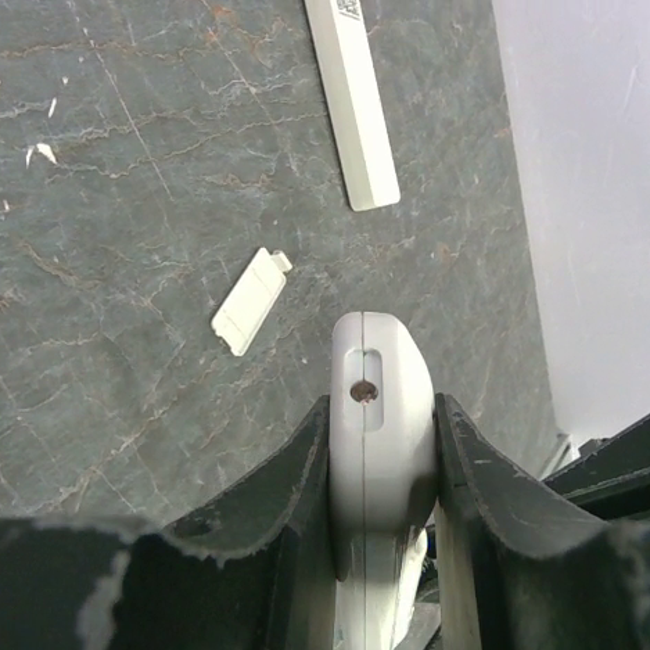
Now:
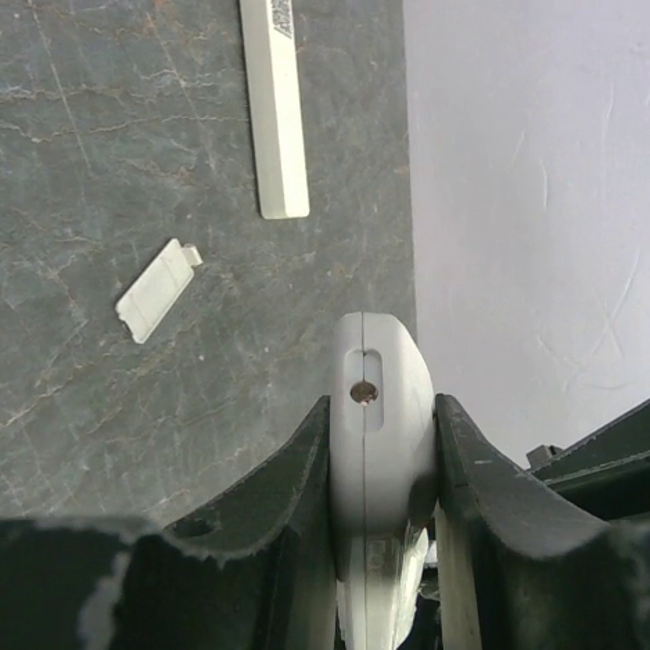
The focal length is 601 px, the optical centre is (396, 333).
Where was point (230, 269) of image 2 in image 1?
[325, 268]
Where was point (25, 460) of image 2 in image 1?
[142, 481]
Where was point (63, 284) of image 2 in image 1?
[156, 310]
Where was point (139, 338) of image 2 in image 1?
[238, 351]
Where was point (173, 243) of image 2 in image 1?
[262, 252]
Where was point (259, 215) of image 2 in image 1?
[349, 208]
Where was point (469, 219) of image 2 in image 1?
[582, 174]
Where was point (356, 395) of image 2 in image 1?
moved
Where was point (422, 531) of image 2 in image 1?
moved
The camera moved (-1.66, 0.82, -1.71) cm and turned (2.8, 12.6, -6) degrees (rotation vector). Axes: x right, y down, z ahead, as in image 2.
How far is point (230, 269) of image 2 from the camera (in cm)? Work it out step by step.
Same point in image 1: (325, 268)
Lens distortion: small
With the camera's turn undone = (325, 268) rotated by (-2.8, -12.6, 6) degrees = (192, 281)
Disparity in x = 192 − 230 = -38 px
Pixels from centre = 192 − 396 = -204 px
Depth = (focal length × move right − pixels from centre × move ahead) ÷ disparity = (601 × (-1.66) − (-204) × (-1.71)) ÷ (-38) = (-997.66 − 348.84) ÷ (-38) = -1346.5 ÷ (-38) = 35.4 cm
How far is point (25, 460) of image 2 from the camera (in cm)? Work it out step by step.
Same point in image 1: (142, 481)
Lens distortion: small
With the camera's turn undone = (142, 481) rotated by (-2.8, -12.6, 6) degrees = (-57, 496)
Disparity in x = -57 − 25 = -82 px
Pixels from centre = -57 − 396 = -453 px
Depth = (focal length × move right − pixels from centre × move ahead) ÷ disparity = (601 × (-1.66) − (-453) × (-1.71)) ÷ (-82) = (-997.66 − 774.63) ÷ (-82) = -1772.29 ÷ (-82) = 21.6 cm
